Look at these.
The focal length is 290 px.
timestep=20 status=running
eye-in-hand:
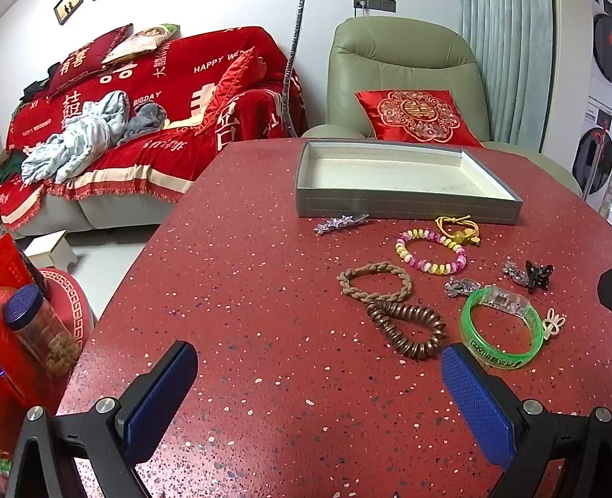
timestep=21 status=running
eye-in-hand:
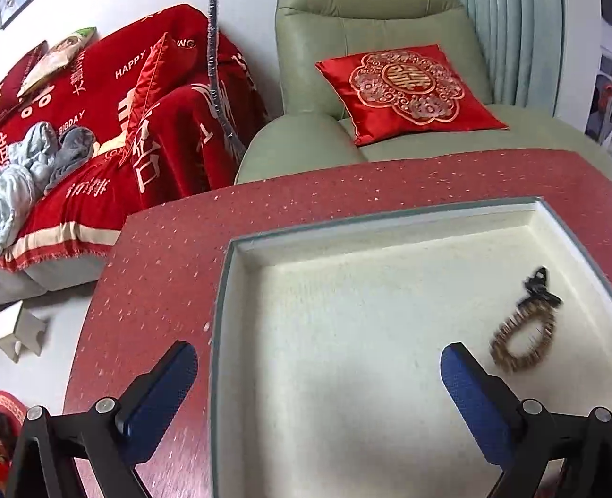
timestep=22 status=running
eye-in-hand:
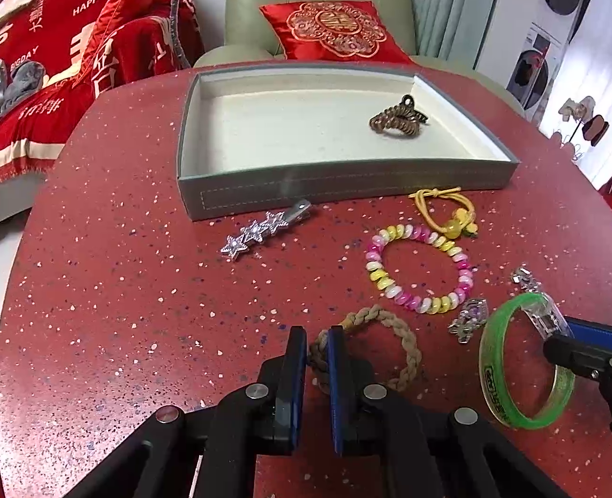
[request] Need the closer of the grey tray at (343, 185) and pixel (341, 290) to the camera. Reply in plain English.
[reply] Pixel (341, 290), by the look of it.
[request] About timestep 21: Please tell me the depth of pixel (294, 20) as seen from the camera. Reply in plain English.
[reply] Roughly 30.0 inches from the viewpoint.
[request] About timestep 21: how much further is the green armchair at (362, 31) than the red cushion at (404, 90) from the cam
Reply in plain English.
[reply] Depth difference is 5.8 inches.
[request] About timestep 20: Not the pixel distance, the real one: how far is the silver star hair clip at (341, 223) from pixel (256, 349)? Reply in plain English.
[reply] That's roughly 6.5 inches.
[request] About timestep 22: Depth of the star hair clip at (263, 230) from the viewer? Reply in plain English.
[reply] 6.9 inches or so.
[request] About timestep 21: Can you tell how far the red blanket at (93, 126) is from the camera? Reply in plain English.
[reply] The depth is 38.5 inches.
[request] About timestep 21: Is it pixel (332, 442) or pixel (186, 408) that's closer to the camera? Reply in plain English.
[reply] Pixel (332, 442) is nearer.
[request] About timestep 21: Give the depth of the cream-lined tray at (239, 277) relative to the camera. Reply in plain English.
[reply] It's about 8.7 inches away.
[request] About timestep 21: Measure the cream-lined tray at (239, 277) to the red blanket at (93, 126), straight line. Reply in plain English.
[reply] About 52.4 inches, straight-line.
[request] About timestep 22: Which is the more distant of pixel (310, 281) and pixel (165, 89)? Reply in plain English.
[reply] I think pixel (165, 89).
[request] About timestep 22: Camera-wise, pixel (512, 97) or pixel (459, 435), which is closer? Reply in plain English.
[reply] It looks like pixel (459, 435) is nearer.
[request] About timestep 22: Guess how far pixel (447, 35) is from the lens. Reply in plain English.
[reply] Approximately 34.0 inches.
